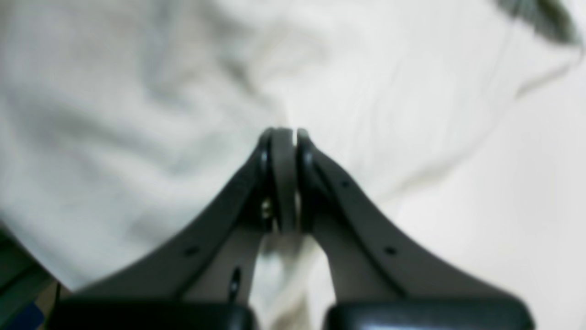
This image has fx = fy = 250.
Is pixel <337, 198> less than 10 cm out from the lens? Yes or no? Yes
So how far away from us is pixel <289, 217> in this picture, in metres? Around 0.095 m
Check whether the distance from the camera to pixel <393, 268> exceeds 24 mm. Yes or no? Yes
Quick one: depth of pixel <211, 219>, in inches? Around 2.7 in
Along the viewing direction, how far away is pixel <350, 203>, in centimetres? Around 7.4 cm
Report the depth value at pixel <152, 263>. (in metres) Around 0.053 m
